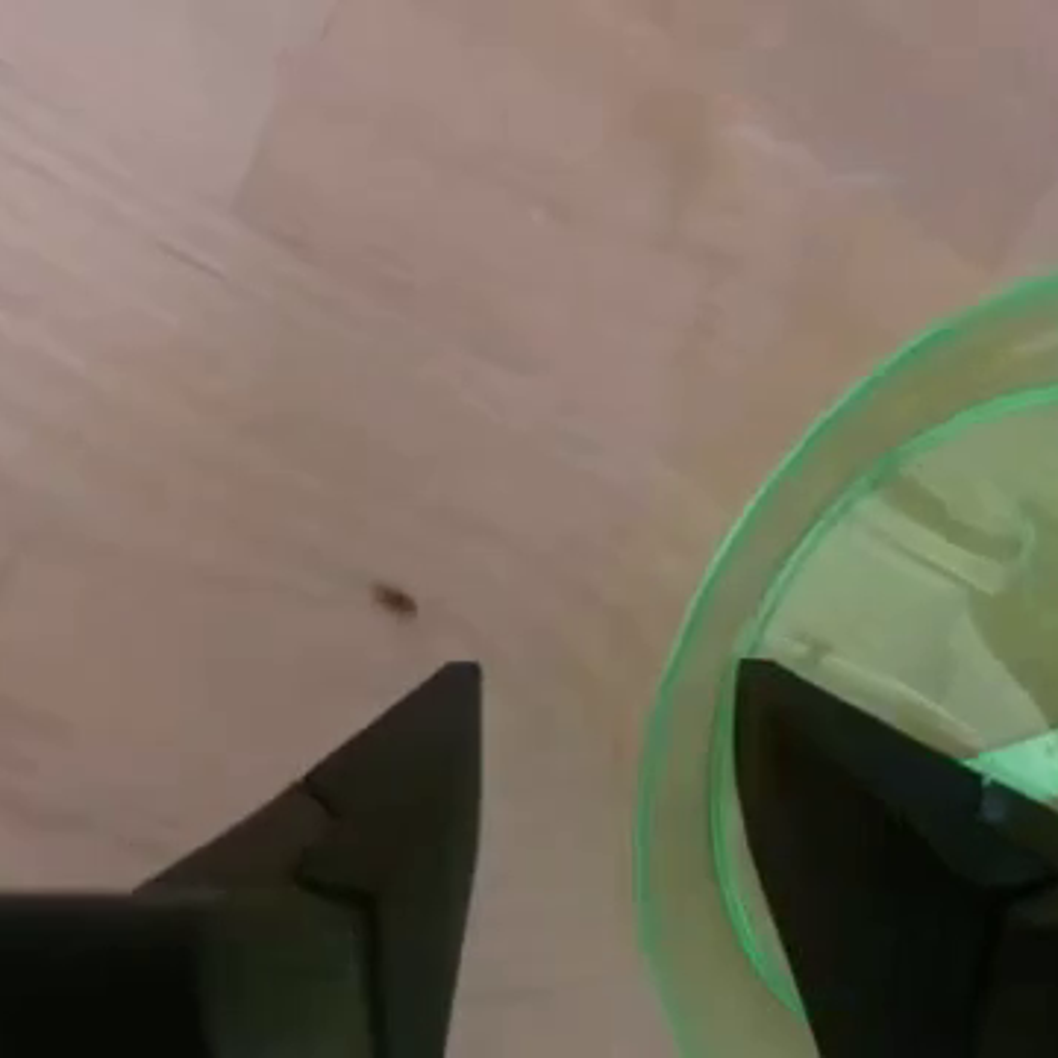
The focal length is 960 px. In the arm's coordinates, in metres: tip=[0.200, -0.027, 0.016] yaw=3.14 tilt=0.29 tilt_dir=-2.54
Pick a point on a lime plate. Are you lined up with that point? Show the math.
Lime plate: pixel (1038, 677)
Spot straight below the gripper: (519, 606)
Offset right in the picture ≈ 0.094 m
Offset up in the picture ≈ -0.018 m
Picture right, in the arm's axes = (cos(yaw), sin(yaw)) = (cos(3.14), sin(3.14)) = (-1.000, 0.002)
Picture up, in the arm's axes = (-sin(yaw), cos(yaw)) = (-0.002, -1.000)
Move = offset right × picture right + offset up × picture up = 0.094 × (-1.000, 0.002) + (-0.018) × (-0.002, -1.000) = (-0.094, 0.018) m
Goal = tip + move = (0.200, -0.027) + (-0.094, 0.018) = (0.106, -0.009) m
Distance to move = √((-0.094)² + 0.018²) = 0.096 m
Lined up (within 0.02 m)? 0.096 ≥ 0.02, so no
